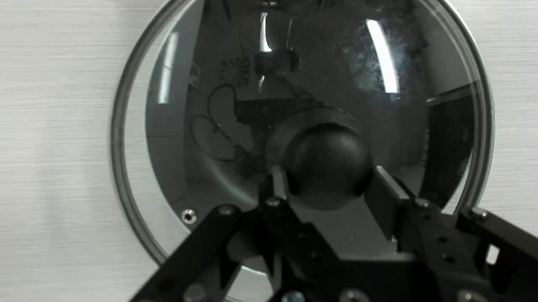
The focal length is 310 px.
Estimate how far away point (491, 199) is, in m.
0.38
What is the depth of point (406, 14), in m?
0.21
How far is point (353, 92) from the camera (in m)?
0.23
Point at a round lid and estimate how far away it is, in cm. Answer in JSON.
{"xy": [251, 70], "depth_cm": 22.7}
